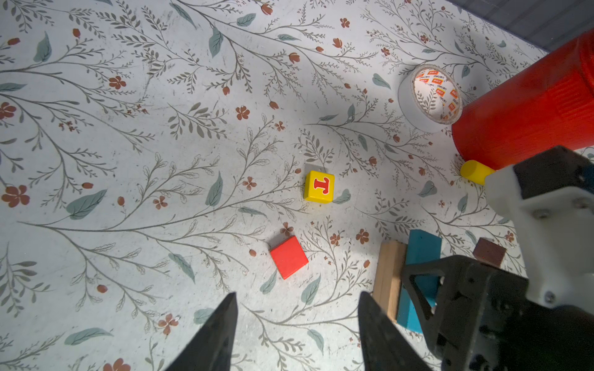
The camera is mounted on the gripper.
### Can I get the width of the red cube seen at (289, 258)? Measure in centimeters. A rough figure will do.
About 3 cm.

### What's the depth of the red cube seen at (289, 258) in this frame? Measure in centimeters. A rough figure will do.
About 21 cm.

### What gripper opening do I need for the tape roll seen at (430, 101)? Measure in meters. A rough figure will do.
About 0.09 m.

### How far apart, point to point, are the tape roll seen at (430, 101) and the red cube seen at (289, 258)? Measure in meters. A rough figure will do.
About 0.31 m.

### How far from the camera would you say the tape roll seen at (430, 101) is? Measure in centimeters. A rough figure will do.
About 33 cm.

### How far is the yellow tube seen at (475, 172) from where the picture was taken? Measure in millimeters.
About 289 mm.

